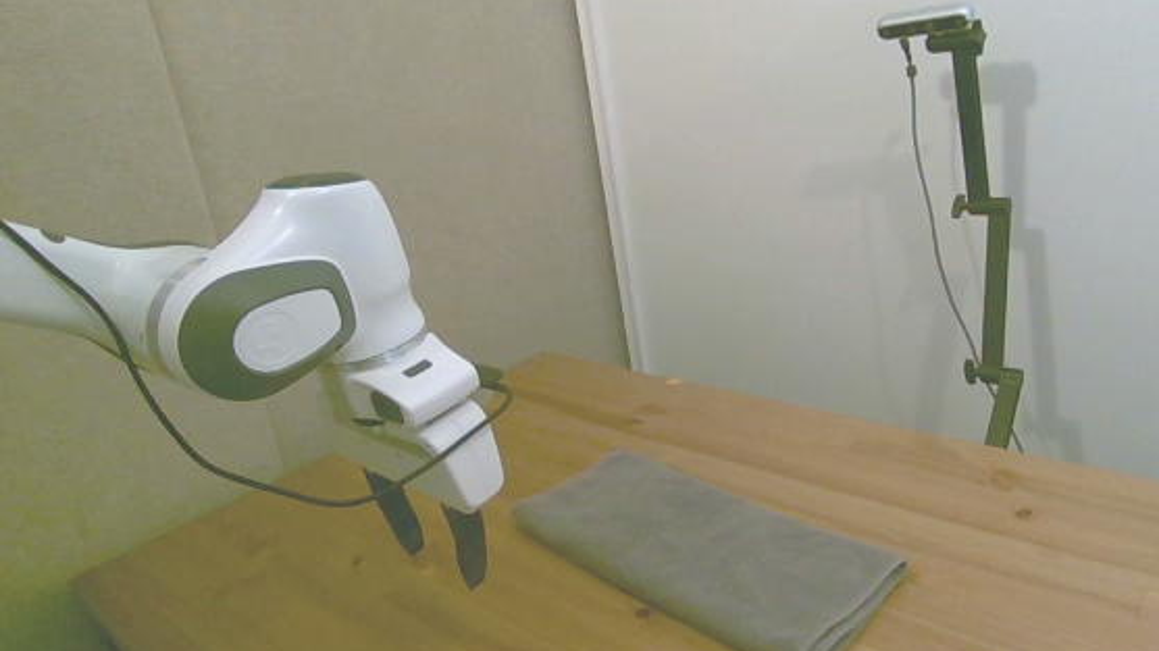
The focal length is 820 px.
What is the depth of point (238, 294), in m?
0.508
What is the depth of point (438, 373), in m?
0.604
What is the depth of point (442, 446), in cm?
58.4
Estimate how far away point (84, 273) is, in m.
0.544
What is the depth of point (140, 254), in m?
0.579
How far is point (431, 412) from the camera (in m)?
0.582
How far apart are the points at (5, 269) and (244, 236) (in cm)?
13.4
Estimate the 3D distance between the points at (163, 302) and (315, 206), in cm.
11.0
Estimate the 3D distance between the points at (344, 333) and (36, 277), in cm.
18.8
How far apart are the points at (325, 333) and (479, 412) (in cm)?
12.6
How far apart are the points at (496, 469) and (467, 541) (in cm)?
8.5
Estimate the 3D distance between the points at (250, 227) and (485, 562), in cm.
32.8
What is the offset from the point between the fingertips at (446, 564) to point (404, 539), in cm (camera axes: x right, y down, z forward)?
-4.0, -1.7, 1.3
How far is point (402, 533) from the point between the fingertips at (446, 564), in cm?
4.9
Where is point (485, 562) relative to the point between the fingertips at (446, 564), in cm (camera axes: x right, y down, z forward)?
4.1, -1.3, -3.0
